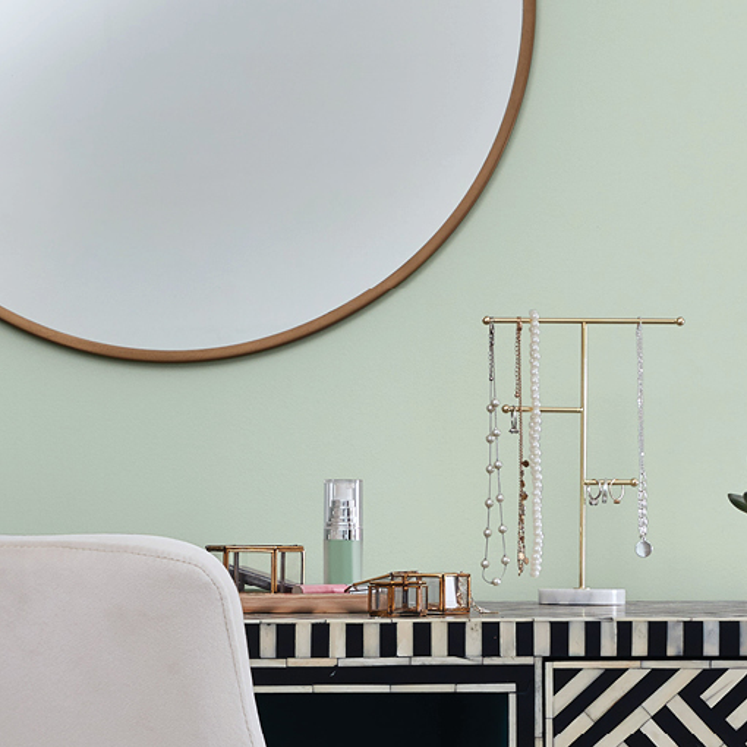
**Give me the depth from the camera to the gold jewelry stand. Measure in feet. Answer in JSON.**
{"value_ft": 5.2}

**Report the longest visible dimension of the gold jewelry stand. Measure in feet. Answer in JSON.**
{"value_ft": 0.8}

